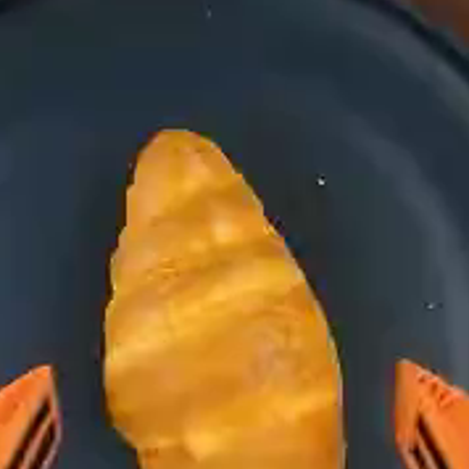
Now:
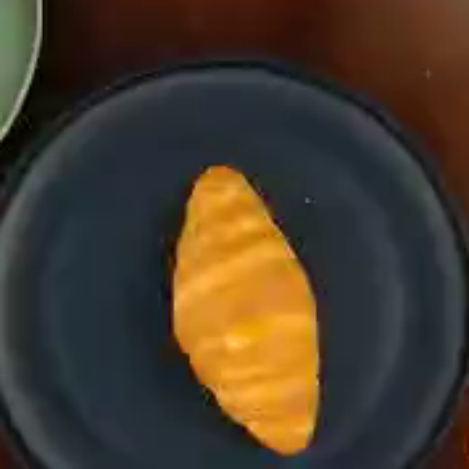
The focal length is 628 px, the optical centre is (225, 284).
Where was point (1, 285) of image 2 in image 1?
out of view
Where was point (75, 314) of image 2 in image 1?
out of view
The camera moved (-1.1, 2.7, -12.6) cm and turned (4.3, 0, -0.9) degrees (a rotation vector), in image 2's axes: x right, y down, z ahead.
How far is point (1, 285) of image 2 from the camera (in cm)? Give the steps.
In image 1: out of view, so can't triangulate
Estimated depth ≈ 32.5 cm
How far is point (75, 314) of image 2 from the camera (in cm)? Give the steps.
In image 1: out of view, so can't triangulate
Estimated depth ≈ 33.1 cm
